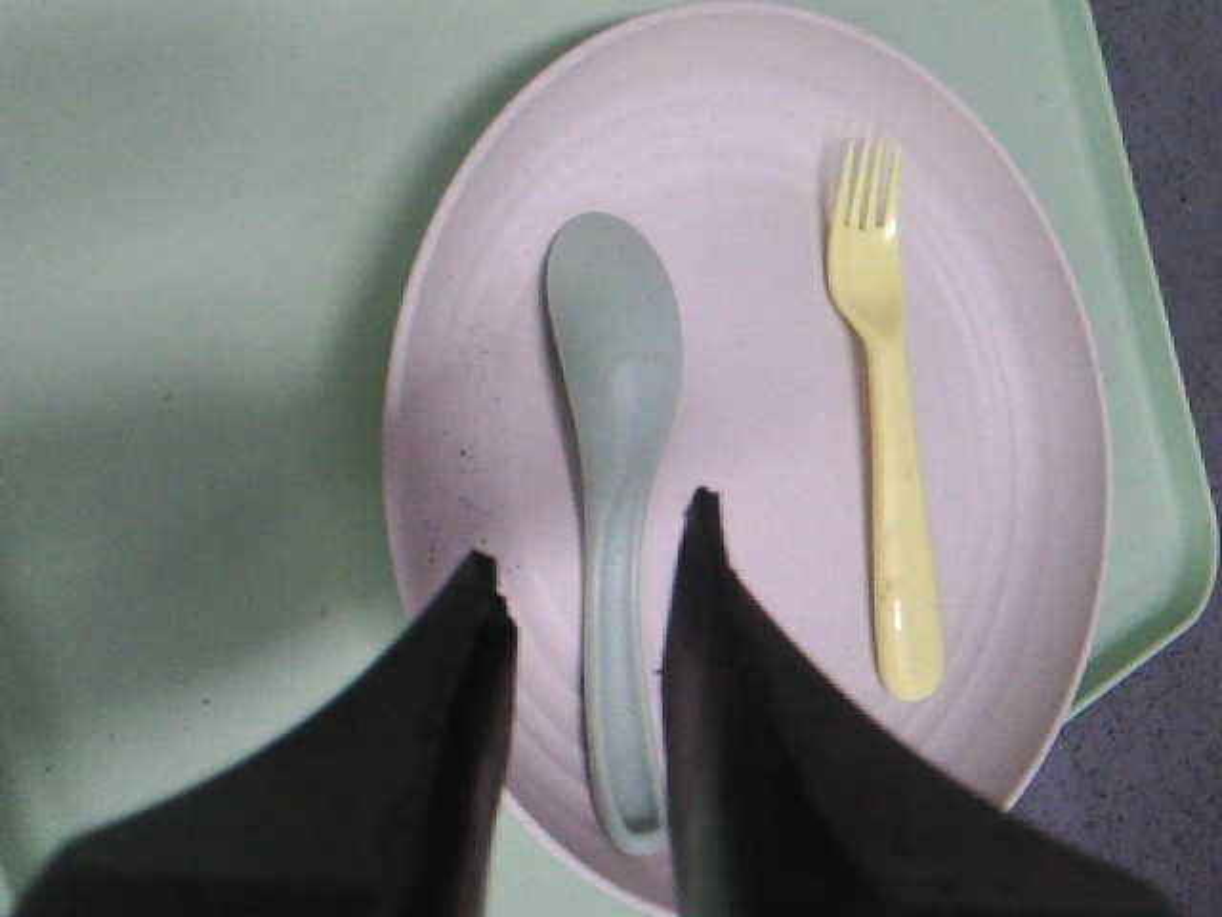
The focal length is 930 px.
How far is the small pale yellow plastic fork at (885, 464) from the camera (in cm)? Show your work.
Physical size ≈ 16.1 cm
Opposite edges: (856, 145), (907, 698)
Size in the image = √((907 − 856)² + (698 − 145)²) = 555 px
Distance = focal length × physical size / size in the image = 930 × 16.1 / 555 = 27.0 cm
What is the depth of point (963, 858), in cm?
6.3
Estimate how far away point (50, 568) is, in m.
0.176
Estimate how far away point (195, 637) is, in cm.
18.6
